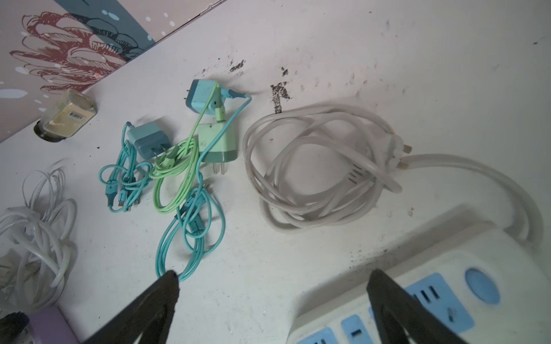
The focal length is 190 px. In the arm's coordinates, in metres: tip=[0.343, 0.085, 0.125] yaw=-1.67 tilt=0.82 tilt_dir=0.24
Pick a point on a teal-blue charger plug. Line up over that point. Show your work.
Teal-blue charger plug: at (199, 94)
Going straight down, the gripper lands at: (310, 254)
Offset right in the picture ≈ -0.136 m
Offset up in the picture ≈ 0.192 m
Picture right, in the arm's axes = (cos(yaw), sin(yaw)) = (cos(-1.67), sin(-1.67)) = (-0.099, -0.995)
Picture up, in the arm's axes = (-sin(yaw), cos(yaw)) = (0.995, -0.099)
Move = offset right × picture right + offset up × picture up = -0.136 × (-0.099, -0.995) + 0.192 × (0.995, -0.099) = (0.205, 0.116) m
New position = tip + move = (0.343, 0.085) + (0.205, 0.116) = (0.548, 0.201) m
Distance to move = √(0.205² + 0.116²) = 0.236 m
Lined up before the move (within 0.02 m)? 0.236 ≥ 0.02, so no
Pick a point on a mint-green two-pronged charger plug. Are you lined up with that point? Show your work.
Mint-green two-pronged charger plug: at (219, 144)
Going straight down, the gripper lands at: (310, 254)
Offset right in the picture ≈ -0.095 m
Offset up in the picture ≈ 0.113 m
Picture right, in the arm's axes = (cos(yaw), sin(yaw)) = (cos(-1.67), sin(-1.67)) = (-0.099, -0.995)
Picture up, in the arm's axes = (-sin(yaw), cos(yaw)) = (0.995, -0.099)
Move = offset right × picture right + offset up × picture up = -0.095 × (-0.099, -0.995) + 0.113 × (0.995, -0.099) = (0.122, 0.083) m
New position = tip + move = (0.343, 0.085) + (0.122, 0.083) = (0.465, 0.168) m
Distance to move = √(0.122² + 0.083²) = 0.148 m
Lined up (within 0.02 m)? 0.148 ≥ 0.02, so no
